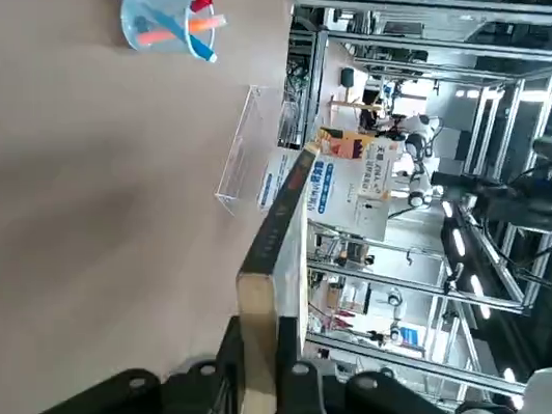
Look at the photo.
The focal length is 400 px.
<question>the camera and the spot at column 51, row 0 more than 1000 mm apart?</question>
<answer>no</answer>
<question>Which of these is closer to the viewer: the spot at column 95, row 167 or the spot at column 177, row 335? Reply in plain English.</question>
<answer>the spot at column 95, row 167</answer>
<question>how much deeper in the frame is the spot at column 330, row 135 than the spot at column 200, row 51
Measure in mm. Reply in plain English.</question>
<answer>About 514 mm.</answer>
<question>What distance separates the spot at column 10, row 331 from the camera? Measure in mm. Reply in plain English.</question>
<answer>The spot at column 10, row 331 sits about 464 mm away.</answer>
